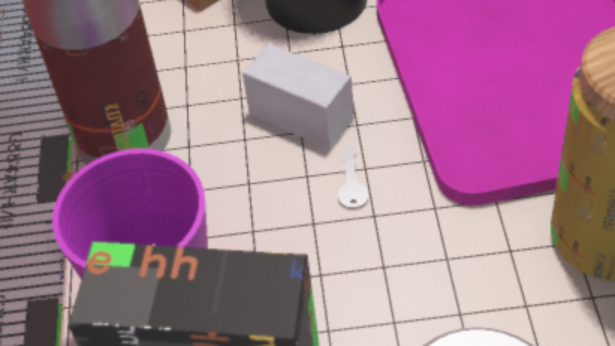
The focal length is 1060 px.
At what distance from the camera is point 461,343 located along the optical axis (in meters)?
0.556

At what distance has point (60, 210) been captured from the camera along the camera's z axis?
21.09 inches

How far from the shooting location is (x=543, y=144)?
2.211 ft

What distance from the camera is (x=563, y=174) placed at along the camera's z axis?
577 millimetres

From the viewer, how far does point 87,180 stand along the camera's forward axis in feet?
1.813
